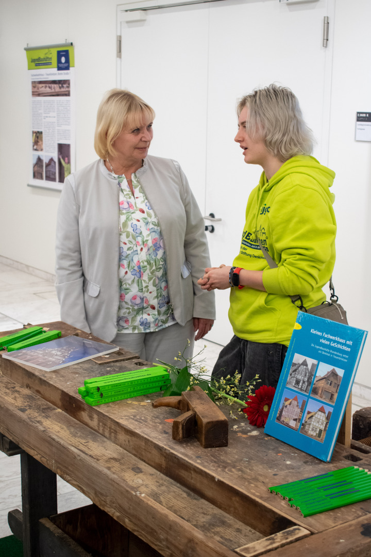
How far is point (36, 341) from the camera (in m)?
2.043
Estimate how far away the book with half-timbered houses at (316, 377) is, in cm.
134.7
